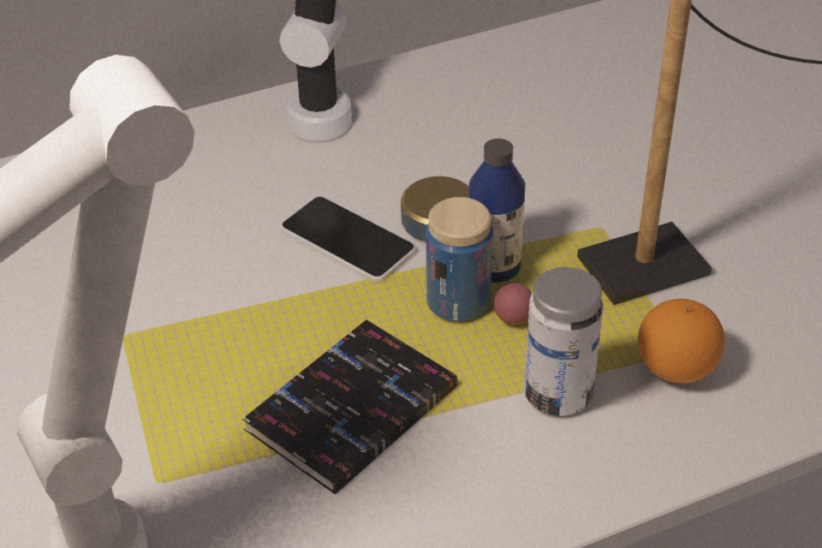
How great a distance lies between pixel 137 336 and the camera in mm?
1396

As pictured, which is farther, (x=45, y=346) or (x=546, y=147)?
(x=546, y=147)

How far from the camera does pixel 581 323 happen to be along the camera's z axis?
1.224 m

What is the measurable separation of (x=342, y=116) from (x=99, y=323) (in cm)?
67.6

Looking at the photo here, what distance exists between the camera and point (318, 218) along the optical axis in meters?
1.516

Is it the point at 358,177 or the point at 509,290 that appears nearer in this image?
the point at 509,290

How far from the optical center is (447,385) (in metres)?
1.322

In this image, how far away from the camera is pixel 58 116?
3151 mm

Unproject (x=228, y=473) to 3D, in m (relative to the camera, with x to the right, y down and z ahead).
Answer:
(-0.171, 0.187, 1.263)

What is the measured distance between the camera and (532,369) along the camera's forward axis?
1.283m

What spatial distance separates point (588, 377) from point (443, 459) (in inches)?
6.19

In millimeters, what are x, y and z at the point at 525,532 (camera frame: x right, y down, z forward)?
(102, 231, 1211)

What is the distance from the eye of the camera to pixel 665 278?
1428 millimetres

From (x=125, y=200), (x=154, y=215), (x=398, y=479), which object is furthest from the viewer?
(x=154, y=215)

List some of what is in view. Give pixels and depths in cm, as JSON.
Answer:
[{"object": "book", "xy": [349, 405], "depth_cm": 130.2}, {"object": "jar", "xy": [562, 341], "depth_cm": 123.3}]

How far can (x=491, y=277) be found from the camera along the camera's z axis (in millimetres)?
1393

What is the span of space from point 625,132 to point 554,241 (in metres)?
0.222

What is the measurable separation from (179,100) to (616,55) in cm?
165.0
